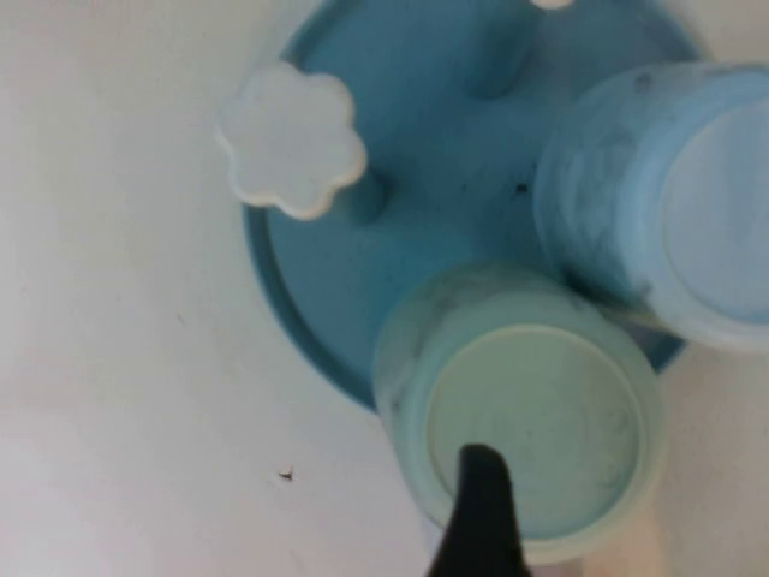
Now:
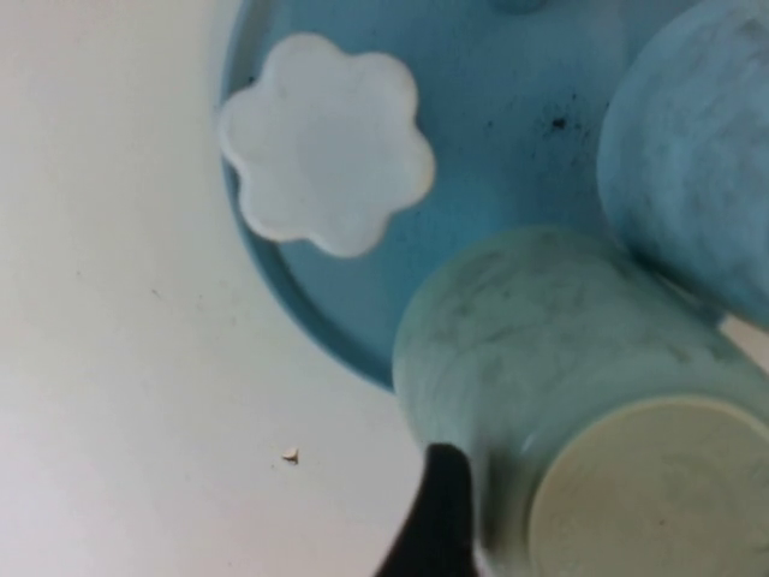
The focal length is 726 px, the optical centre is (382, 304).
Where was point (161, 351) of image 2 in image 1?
[180, 368]
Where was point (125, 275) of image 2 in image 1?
[156, 301]
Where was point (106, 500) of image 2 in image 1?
[120, 502]
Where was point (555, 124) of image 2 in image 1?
[519, 188]
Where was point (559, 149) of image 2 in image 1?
[523, 208]
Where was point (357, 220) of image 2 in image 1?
[307, 189]
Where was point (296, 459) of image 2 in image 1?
[290, 476]
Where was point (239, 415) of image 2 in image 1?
[241, 428]
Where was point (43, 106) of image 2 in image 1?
[105, 162]
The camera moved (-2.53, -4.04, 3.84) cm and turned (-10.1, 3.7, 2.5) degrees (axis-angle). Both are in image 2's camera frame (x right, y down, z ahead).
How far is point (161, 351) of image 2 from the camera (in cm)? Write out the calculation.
Same point in image 1: (180, 368)
Lens distortion: small
With the camera's turn undone = (180, 368) rotated by (10.1, -3.7, -2.5) degrees = (129, 250)
Parallax in y = 250 - 351 = -101 px
Pixels from centre = 250 - 304 = -54 px
Depth = (focal length * move down - pixels from centre * move ahead) / parallax = (726 * (-4.04) - (-54) * 3.84) / (-101) = (-2933.04 - (-207.36)) / (-101) = -2725.68 / (-101) = 27.0 cm
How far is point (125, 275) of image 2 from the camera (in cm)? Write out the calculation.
Same point in image 1: (156, 301)
Lens distortion: small
With the camera's turn undone = (156, 301) rotated by (10.1, -3.7, -2.5) degrees = (97, 181)
Parallax in y = 181 - 275 = -94 px
Pixels from centre = 181 - 304 = -123 px
Depth = (focal length * move down - pixels from centre * move ahead) / parallax = (726 * (-4.04) - (-123) * 3.84) / (-94) = (-2933.04 - (-472.32)) / (-94) = -2460.72 / (-94) = 26.2 cm
